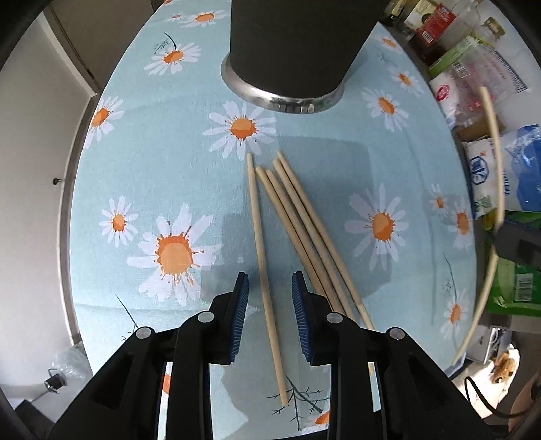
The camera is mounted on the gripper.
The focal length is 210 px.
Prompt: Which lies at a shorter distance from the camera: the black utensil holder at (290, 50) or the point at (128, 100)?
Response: the black utensil holder at (290, 50)

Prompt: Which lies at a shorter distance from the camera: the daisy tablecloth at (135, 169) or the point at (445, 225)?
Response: the daisy tablecloth at (135, 169)

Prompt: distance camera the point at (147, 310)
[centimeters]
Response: That's 11.9 centimeters.

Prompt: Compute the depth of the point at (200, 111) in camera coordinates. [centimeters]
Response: Depth: 14.2 centimeters.

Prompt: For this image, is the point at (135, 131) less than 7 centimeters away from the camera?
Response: No.

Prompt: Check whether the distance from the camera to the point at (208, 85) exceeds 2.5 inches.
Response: Yes.

